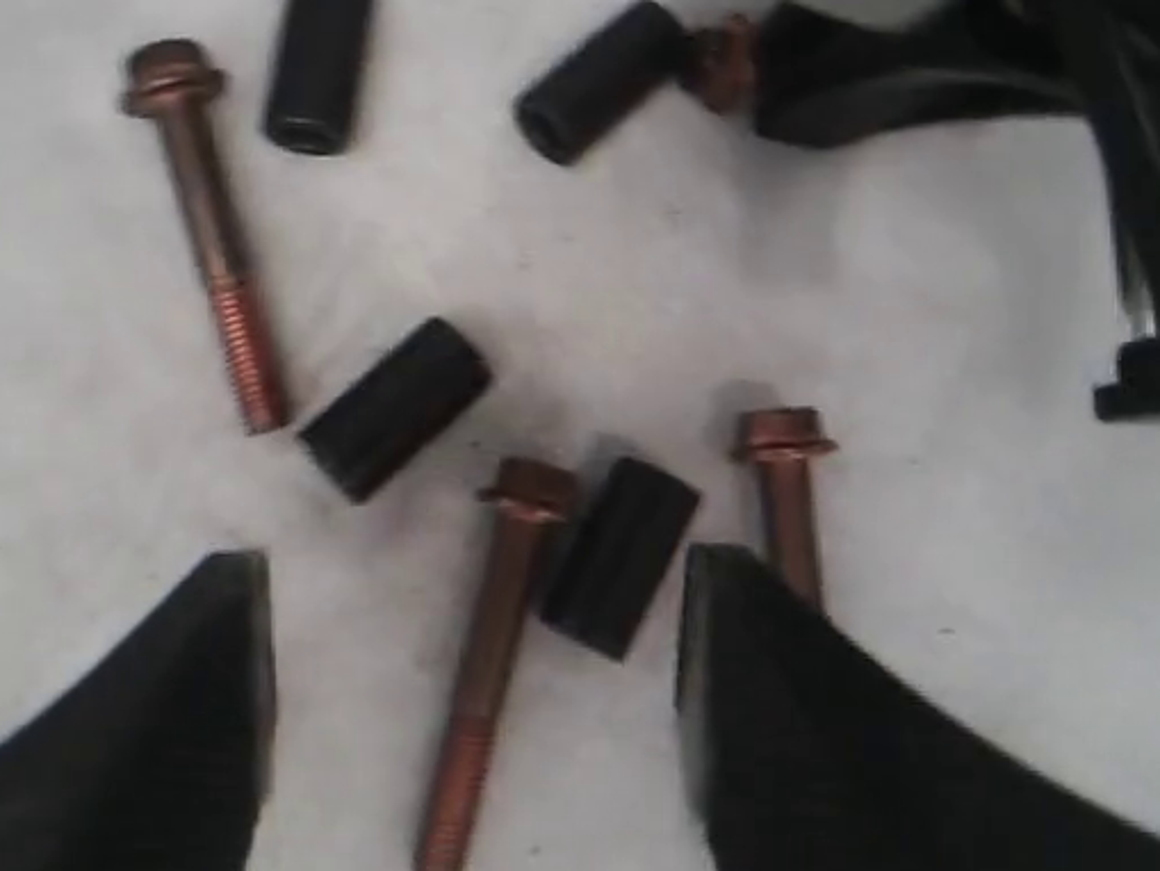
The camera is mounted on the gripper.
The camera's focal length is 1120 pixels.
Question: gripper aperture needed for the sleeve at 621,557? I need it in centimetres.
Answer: 1.9 centimetres

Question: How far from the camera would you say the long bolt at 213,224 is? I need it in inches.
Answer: 8.1 inches

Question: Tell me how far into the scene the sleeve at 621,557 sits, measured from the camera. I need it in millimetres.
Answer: 202 millimetres

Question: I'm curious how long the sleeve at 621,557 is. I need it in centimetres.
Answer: 3.4 centimetres

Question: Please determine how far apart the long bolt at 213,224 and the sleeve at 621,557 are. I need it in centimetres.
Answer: 9.5 centimetres

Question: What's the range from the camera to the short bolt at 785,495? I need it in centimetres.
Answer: 21.5 centimetres

